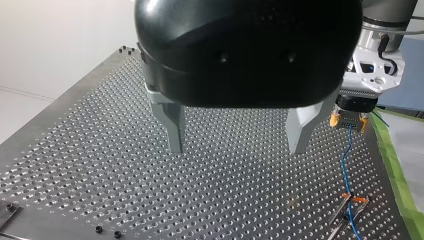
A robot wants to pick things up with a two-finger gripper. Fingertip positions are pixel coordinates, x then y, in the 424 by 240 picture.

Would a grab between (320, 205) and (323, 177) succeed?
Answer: No

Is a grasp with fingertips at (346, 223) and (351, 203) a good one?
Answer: Yes

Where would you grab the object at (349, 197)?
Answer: [[335, 202], [363, 225]]

